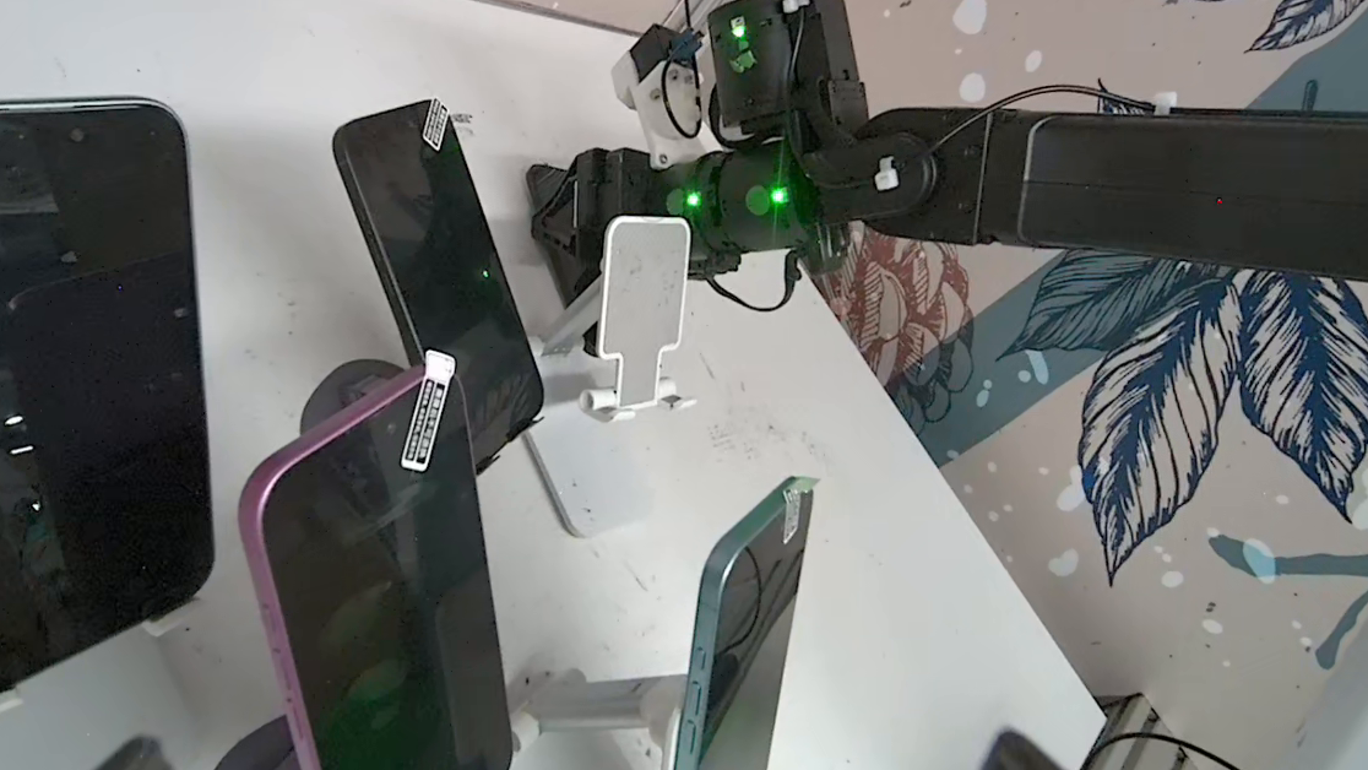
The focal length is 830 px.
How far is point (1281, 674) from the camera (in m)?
0.612
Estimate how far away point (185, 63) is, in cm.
48.4
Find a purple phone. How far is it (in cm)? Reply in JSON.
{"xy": [386, 676], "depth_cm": 22.2}
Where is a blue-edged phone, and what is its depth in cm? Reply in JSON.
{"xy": [736, 663], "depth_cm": 27.8}
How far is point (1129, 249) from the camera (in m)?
0.339
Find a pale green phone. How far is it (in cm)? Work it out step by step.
Pixel: (37, 397)
Opposite edges: (19, 106), (60, 662)
Span in pixels = √((60 − 19)² + (662 − 106)²) = 558 px
Actual span ≈ 14.2 cm
Depth = focal length × actual span ÷ span in pixels = 830 × 14.2 ÷ 558 = 21.1 cm
